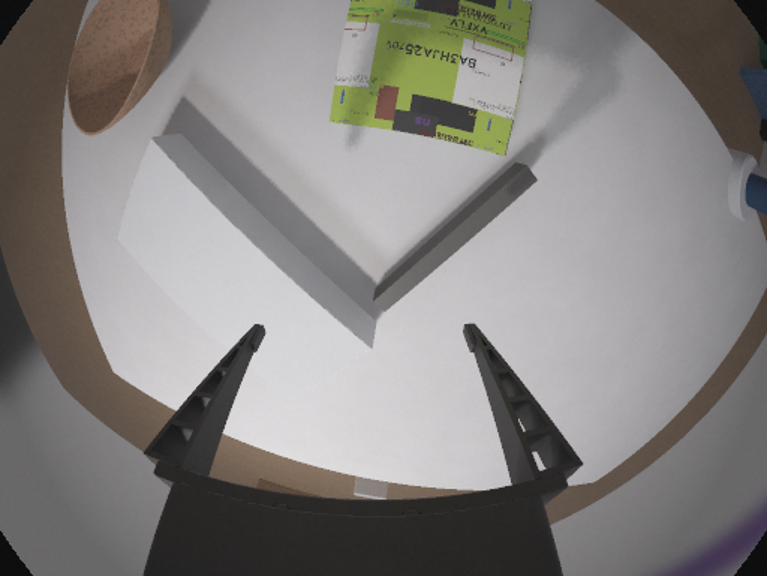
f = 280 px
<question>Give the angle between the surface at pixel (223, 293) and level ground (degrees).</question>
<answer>Roughly 0°.</answer>
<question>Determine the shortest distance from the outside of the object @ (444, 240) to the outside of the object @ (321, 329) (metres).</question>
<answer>Roughly 0.023 meters.</answer>
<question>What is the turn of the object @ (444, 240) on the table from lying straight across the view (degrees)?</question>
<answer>Roughly 47°.</answer>
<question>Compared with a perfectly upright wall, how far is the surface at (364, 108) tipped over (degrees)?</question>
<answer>Roughly 90°.</answer>
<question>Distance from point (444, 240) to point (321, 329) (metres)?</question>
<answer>Roughly 0.116 meters.</answer>
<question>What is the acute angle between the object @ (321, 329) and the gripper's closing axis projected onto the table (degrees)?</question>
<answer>Roughly 47°.</answer>
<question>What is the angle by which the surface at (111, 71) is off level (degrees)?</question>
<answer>Roughly 48°.</answer>
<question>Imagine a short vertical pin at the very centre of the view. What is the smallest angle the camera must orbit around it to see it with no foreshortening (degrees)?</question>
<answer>Roughly 60°.</answer>
